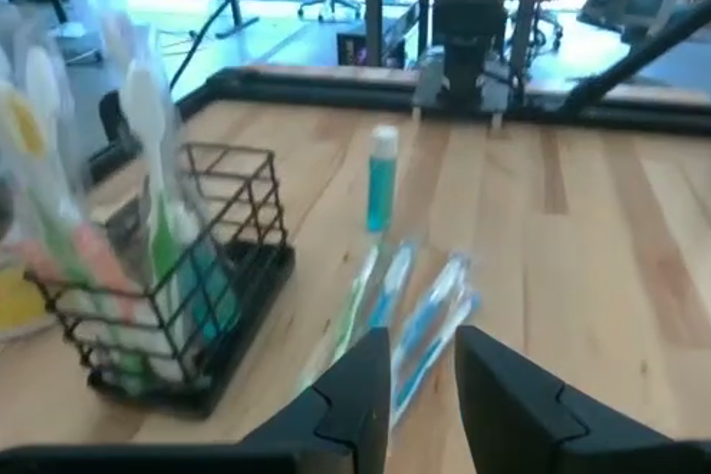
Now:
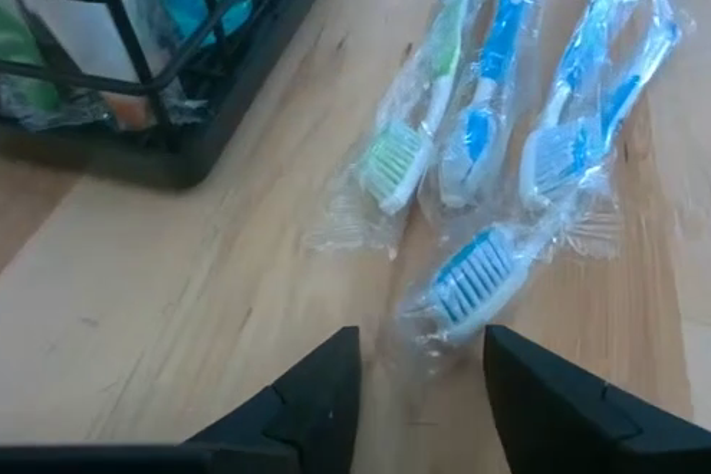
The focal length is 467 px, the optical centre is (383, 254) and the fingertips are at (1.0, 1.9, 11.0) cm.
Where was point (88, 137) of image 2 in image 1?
[155, 397]
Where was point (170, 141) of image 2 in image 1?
[194, 399]
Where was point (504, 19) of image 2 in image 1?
[379, 305]
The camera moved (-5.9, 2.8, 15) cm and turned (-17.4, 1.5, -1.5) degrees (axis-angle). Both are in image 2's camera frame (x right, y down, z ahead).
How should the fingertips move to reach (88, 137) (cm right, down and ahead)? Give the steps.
In image 1: (155, 397)
Lens distortion: small
Without the rotation = (155, 397) rotated by (17.4, -1.5, 1.5) degrees = (148, 246)
Disparity in y = 246 - 137 = 109 px
Pixels from centre = 246 - 254 = -8 px
Depth = (focal length * move down - pixels from centre * move ahead) / disparity = (467 * 2.8 - (-8) * 15) / 109 = (1307.6 - (-120)) / 109 = 1427.6 / 109 = 13.1 cm
Right of the camera = (x - centre x) * depth / focal length = (88 - 383) * 13.1 / 467 = -8.3 cm
Down from the camera = (y - centre y) * depth / focal length = (137 - 254) * 13.1 / 467 = -3.3 cm
From the fingertips = (right, down, depth) - fingertips = (-8.3, -3.3, 13.1) - (1.0, 1.9, 11.0) = (-9.3, -5.2, 2.1) cm
Would the fingertips close on that exact spot? no
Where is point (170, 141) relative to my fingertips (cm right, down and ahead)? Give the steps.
In image 1: (194, 399)
Lens distortion: small
Without the rotation = (194, 399) rotated by (17.4, -1.5, 1.5) degrees = (186, 249)
Disparity in y = 249 - 141 = 108 px
Pixels from centre = 249 - 254 = -5 px
Depth = (focal length * move down - pixels from centre * move ahead) / disparity = (467 * 2.8 - (-5) * 15) / 108 = (1307.6 - (-75)) / 108 = 1382.6 / 108 = 12.8 cm
Right of the camera = (x - centre x) * depth / focal length = (170 - 383) * 12.8 / 467 = -5.8 cm
Down from the camera = (y - centre y) * depth / focal length = (141 - 254) * 12.8 / 467 = -3.1 cm
From the fingertips = (right, down, depth) - fingertips = (-5.8, -3.1, 12.8) - (1.0, 1.9, 11.0) = (-6.8, -5.0, 1.8) cm
Would the fingertips close on that exact spot? no
